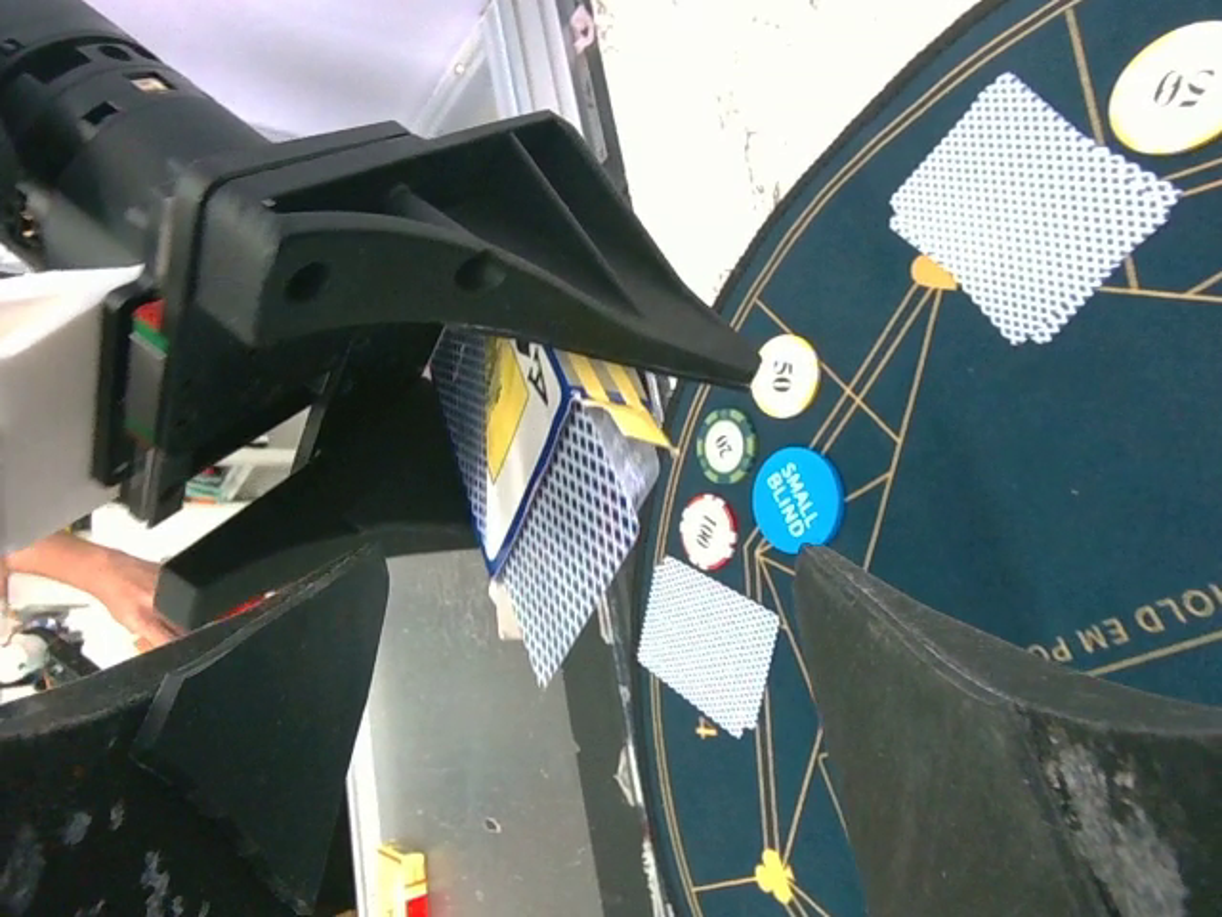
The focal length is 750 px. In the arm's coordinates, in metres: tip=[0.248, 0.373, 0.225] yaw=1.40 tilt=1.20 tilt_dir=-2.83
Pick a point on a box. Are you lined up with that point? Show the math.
Box: at (545, 459)
Going straight down, the gripper lands at: (596, 561)
Offset right in the image ≈ -0.013 m
Offset up in the image ≈ 0.022 m
Image right, in the arm's axes = (cos(yaw), sin(yaw)) = (cos(1.40), sin(1.40)) = (0.170, 0.985)
Image up, in the arm's axes = (-sin(yaw), cos(yaw)) = (-0.985, 0.170)
Move = offset right · image right + offset up · image up = -0.013 · (0.170, 0.985) + 0.022 · (-0.985, 0.170) = (-0.024, -0.009) m
Target = tip + move = (0.248, 0.373) + (-0.024, -0.009) = (0.224, 0.364) m
Distance to move = √((-0.024)² + (-0.009)²) = 0.026 m
Lined up (within 0.02 m)? 0.026 ≥ 0.02, so no
